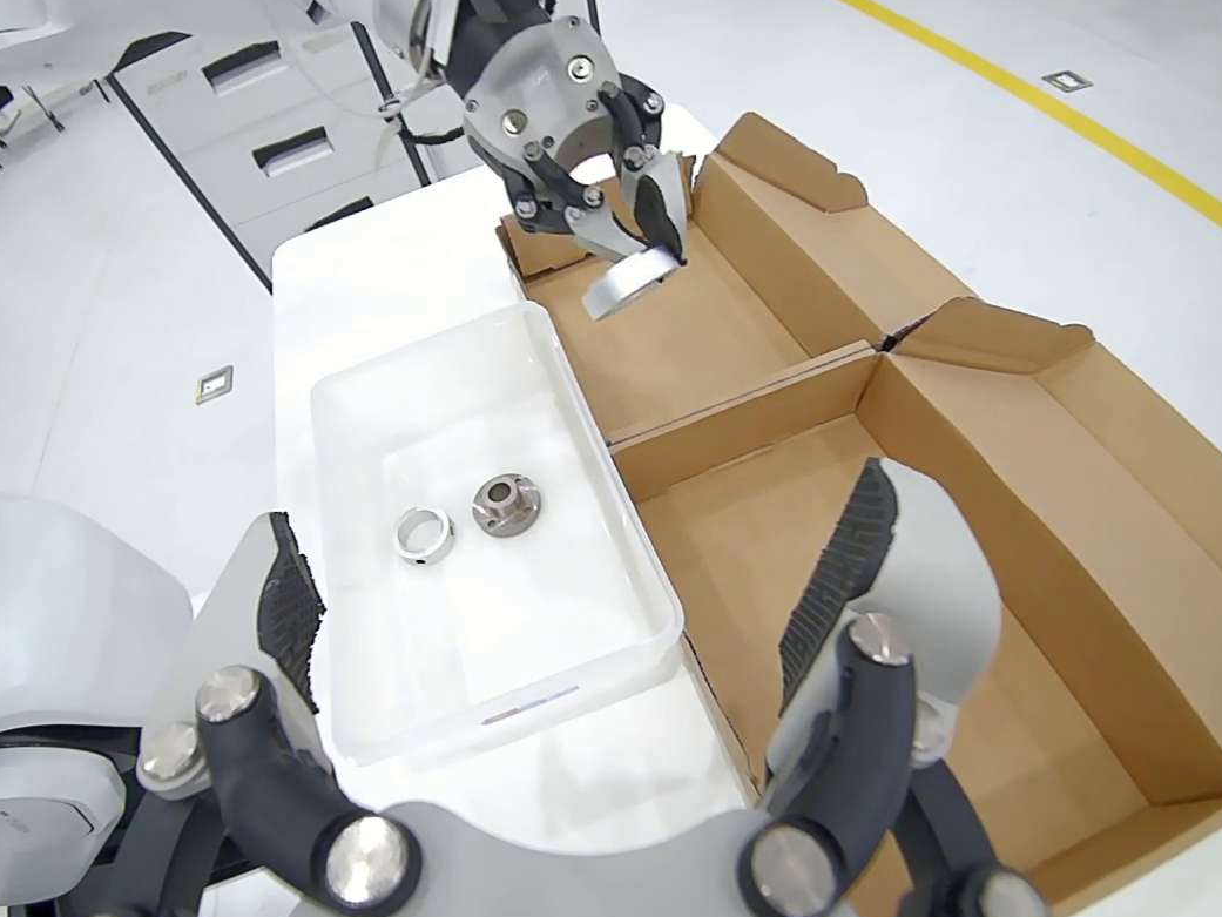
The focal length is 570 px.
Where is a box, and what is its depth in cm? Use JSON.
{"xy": [1181, 655], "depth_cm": 26.9}
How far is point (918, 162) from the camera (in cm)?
167.9
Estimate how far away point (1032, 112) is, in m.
1.704
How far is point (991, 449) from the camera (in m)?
0.352
